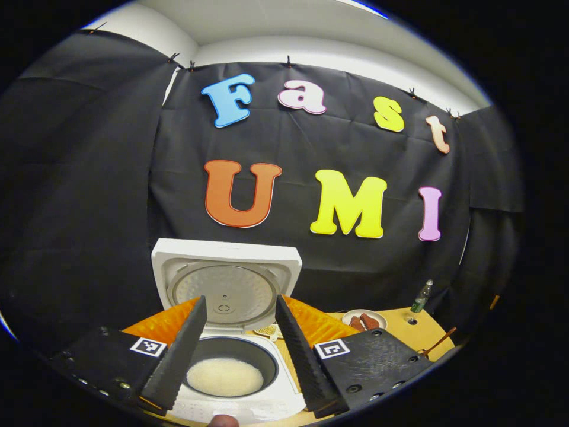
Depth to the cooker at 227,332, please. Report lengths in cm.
30.1
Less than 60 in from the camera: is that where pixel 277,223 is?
yes
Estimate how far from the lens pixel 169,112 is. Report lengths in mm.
647
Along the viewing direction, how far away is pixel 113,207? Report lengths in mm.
477
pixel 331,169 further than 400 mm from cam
yes
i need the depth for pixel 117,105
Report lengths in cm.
38.7
